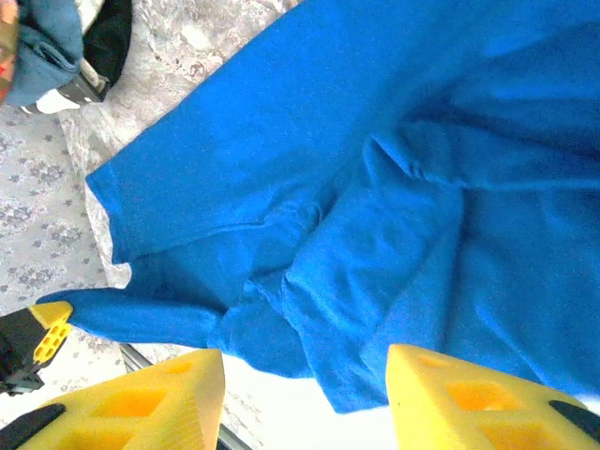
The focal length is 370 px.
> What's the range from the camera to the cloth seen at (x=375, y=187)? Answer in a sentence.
The image puts the cloth seen at (x=375, y=187) at a depth of 17.6 centimetres.
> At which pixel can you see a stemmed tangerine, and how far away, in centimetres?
I'd need a view that shows the stemmed tangerine, and this one doesn't.
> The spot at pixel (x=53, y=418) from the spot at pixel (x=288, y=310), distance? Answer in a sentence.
The distance of the spot at pixel (x=53, y=418) from the spot at pixel (x=288, y=310) is about 20.5 centimetres.
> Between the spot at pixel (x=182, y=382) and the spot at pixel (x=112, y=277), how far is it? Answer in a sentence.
As the crow flies, the spot at pixel (x=112, y=277) to the spot at pixel (x=182, y=382) is 65.4 centimetres.
